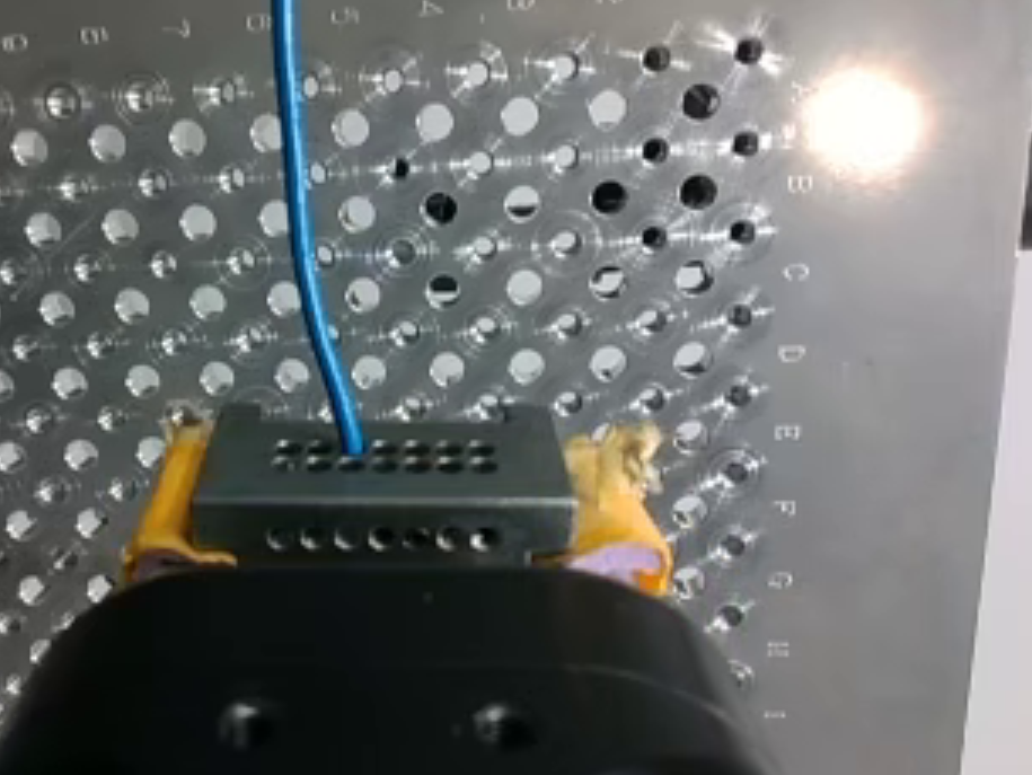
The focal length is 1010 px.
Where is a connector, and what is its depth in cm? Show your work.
Pixel: (373, 475)
Endpoints: (197, 483), (570, 483)
Size in the image = 570 - 197 = 373 px
Actual size ≈ 4.2 cm
Distance from the camera = focal length · actual size / size in the image = 1010 · 4.2 / 373 = 11.4 cm
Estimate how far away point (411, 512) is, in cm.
11.1
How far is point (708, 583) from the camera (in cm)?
26.7
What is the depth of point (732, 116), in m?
0.234
